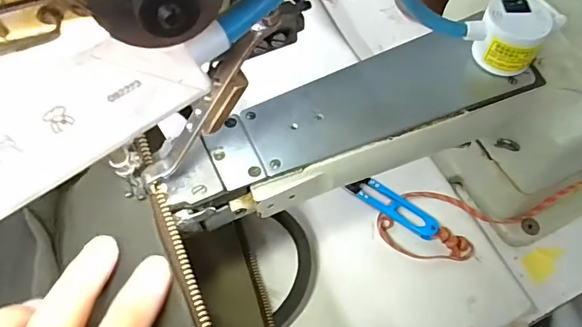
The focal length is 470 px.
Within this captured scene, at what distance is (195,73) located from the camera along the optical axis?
12.9 centimetres

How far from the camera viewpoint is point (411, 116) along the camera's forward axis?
0.838 feet

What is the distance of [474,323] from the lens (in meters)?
0.322

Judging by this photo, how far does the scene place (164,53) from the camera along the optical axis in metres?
0.125

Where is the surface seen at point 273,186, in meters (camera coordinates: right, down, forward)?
(-0.008, 0.012, 0.242)

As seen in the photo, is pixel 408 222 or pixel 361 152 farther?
pixel 408 222

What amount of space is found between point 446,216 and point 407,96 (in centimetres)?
13.6

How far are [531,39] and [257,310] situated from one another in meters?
0.237

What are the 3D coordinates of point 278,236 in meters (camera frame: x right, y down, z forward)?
(-0.009, 0.057, 0.368)

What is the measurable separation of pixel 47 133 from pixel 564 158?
0.300 metres

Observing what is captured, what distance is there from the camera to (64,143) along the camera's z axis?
0.119 m

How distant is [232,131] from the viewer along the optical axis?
0.251 m

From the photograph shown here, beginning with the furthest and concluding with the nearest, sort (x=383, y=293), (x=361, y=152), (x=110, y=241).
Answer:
(x=383, y=293)
(x=361, y=152)
(x=110, y=241)

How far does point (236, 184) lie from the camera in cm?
23.6

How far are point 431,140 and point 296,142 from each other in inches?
3.21

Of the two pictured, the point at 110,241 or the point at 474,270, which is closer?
the point at 110,241

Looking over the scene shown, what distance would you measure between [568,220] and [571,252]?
0.095ft

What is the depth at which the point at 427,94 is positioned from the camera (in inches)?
10.41

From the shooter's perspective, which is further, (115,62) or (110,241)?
(110,241)

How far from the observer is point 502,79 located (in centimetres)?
26.2

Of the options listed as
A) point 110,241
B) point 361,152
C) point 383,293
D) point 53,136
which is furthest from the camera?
point 383,293

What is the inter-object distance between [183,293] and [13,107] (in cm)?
11.6

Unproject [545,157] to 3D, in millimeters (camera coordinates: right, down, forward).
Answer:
(169, -4, 292)
